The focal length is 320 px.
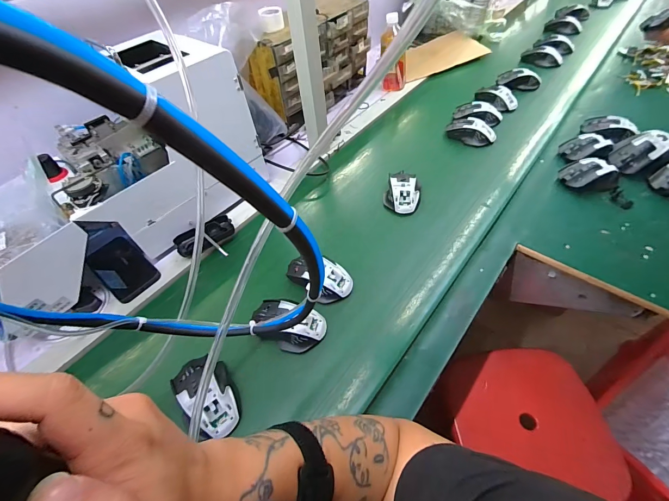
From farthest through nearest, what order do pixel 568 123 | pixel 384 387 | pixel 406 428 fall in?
pixel 568 123
pixel 384 387
pixel 406 428

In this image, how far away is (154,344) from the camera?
0.54 metres

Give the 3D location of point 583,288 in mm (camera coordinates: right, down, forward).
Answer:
(430, 66, 559)

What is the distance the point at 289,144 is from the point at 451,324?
1.930 feet

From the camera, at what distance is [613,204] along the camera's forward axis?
62.1 centimetres

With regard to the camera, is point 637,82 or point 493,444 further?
point 637,82

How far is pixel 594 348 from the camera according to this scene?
1204 millimetres

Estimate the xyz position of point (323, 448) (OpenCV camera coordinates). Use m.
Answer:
(-0.009, 0.160, 0.262)

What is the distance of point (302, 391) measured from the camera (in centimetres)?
46.9

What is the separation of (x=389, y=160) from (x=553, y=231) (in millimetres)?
365

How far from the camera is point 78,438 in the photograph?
12.6cm

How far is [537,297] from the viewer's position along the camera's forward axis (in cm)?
61.8

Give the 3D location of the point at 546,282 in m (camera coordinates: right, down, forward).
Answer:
(0.388, 0.058, 0.593)

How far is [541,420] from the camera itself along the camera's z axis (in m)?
0.65

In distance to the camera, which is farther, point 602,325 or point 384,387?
point 602,325

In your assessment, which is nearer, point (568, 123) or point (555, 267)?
point (555, 267)

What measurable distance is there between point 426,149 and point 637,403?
86.7 cm

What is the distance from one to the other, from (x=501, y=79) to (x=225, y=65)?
79.3 cm

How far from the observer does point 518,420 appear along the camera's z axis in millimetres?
653

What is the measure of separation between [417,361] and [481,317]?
0.93 metres

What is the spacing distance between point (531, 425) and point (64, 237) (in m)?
0.89

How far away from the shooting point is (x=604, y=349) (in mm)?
1197

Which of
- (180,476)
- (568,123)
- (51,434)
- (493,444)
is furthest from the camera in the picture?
(568,123)
